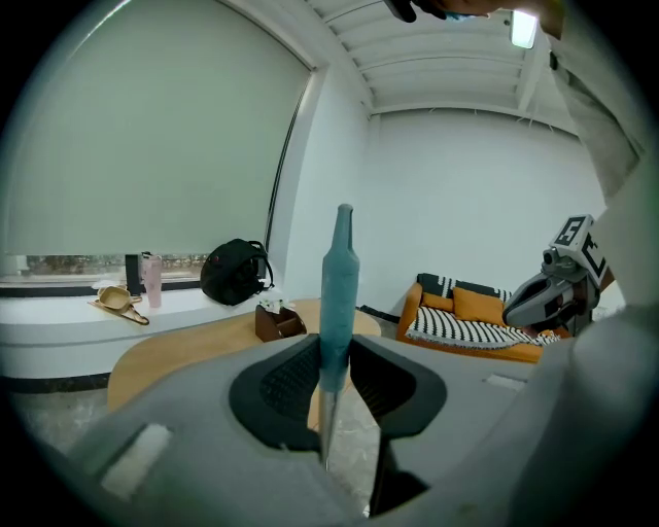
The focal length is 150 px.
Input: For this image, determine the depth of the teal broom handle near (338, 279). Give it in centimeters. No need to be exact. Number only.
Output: 10
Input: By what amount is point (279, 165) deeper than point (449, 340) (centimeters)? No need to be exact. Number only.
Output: 29
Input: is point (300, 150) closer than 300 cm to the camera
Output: yes
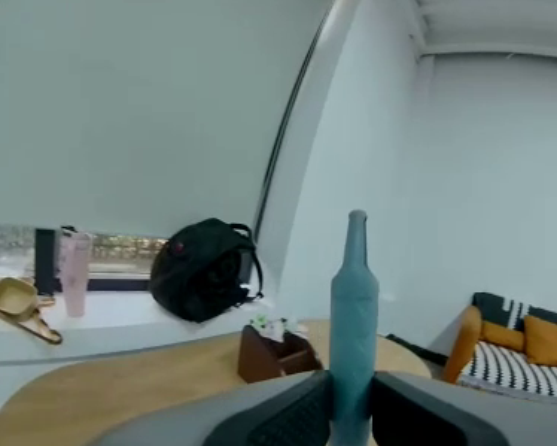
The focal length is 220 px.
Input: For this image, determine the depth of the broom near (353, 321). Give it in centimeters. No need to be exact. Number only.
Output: 8
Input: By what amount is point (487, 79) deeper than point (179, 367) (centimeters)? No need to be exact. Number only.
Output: 84
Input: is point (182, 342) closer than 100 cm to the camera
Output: yes
